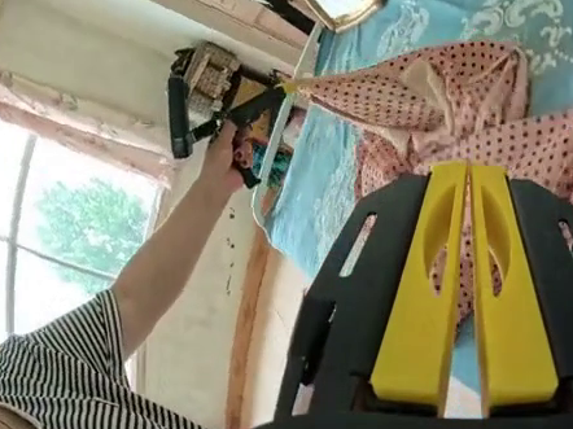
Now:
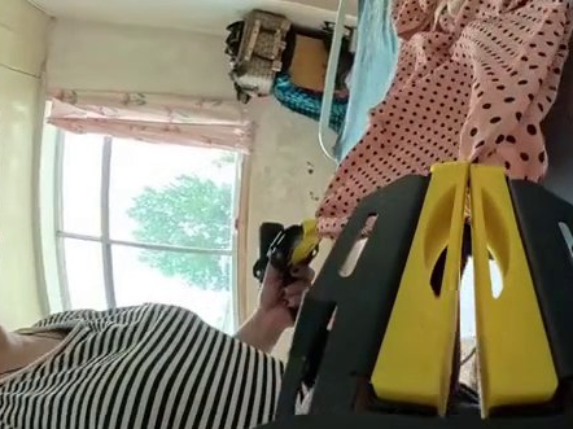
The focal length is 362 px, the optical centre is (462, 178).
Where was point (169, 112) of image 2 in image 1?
[99, 123]
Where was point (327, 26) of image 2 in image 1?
[274, 74]
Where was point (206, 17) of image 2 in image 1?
[158, 36]
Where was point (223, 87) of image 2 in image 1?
[158, 111]
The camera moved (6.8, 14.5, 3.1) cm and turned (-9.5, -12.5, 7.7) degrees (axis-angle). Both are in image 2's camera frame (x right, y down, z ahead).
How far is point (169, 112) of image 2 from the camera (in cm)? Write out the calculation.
In image 1: (99, 123)
Lens distortion: too large to triangulate
Depth by eye ≈ 296.5 cm
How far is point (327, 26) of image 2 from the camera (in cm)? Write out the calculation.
In image 1: (274, 74)
Lens distortion: too large to triangulate
Depth by eye ≈ 287.2 cm
